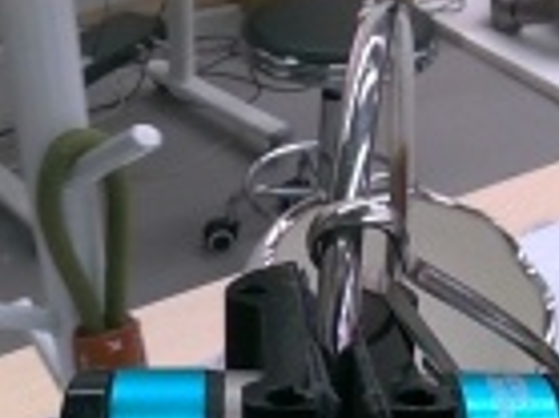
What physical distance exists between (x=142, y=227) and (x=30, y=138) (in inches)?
59.65

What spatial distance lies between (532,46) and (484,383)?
2.573 metres

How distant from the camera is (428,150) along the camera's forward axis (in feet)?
6.799

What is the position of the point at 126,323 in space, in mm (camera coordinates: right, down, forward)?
(-48, 36, 269)

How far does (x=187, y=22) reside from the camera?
209.1 centimetres

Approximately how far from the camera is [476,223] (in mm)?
398

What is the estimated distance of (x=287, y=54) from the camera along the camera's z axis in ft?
4.423

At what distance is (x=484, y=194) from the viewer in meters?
0.655

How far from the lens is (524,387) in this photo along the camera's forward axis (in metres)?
0.086

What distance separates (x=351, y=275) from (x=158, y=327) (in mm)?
408

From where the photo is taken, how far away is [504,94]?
2.346 m

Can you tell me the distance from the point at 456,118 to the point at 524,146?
19.4 cm

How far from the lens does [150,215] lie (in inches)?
69.98

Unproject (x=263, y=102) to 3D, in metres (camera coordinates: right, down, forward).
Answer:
(-0.044, -0.260, 2.213)

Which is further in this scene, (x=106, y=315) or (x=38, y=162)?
(x=106, y=315)
